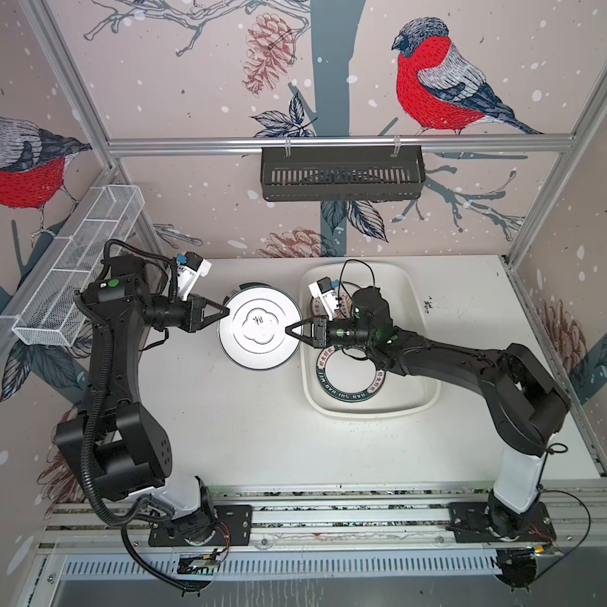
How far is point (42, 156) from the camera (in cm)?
77.1
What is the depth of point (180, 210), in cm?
112.3
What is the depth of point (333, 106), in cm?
90.9
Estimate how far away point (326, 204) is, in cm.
111.9
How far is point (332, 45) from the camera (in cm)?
81.4
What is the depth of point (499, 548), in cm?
71.9
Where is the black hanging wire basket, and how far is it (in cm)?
(287, 176), 95.5 cm
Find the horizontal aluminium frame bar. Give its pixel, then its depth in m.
(118, 145), 0.941 m
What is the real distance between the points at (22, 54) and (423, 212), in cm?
103.1
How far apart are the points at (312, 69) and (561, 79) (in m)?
0.57
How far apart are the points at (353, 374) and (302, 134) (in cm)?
63.6
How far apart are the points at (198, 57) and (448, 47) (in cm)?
55.4
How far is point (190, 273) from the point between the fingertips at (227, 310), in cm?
11.4
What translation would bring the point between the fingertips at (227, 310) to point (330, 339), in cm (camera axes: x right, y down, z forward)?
21.6, 5.9, -1.3
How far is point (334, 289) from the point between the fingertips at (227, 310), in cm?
22.9
